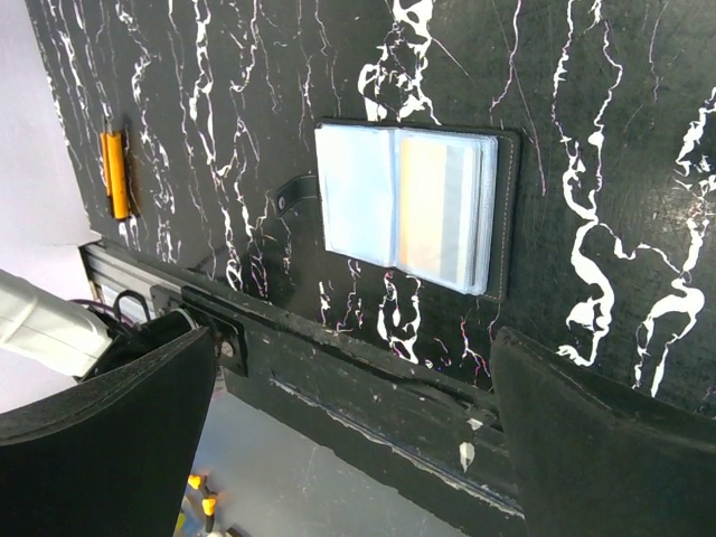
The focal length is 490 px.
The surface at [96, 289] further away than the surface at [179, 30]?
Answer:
Yes.
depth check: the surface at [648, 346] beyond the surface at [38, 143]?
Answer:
No.
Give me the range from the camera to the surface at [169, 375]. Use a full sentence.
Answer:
Relative to the camera, the surface at [169, 375] sits at a depth of 0.111 m.
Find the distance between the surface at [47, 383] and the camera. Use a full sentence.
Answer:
The estimated depth of the surface at [47, 383] from the camera is 0.785 m.
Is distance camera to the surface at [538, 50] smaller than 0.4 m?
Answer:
Yes.
